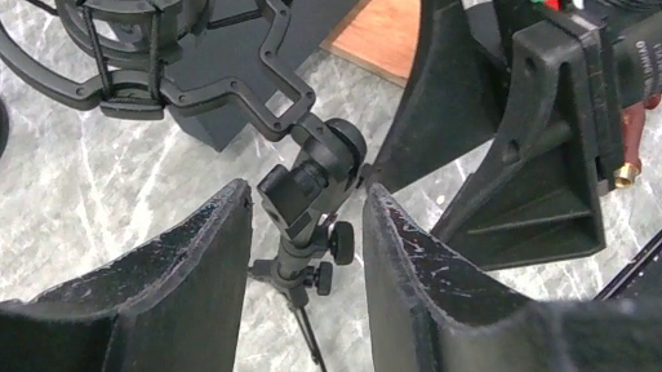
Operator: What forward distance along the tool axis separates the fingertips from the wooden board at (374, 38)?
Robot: 29 centimeters.
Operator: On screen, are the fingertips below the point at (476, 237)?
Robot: No.
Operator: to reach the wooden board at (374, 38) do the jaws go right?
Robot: Yes.
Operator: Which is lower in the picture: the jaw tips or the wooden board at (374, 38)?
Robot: The jaw tips.
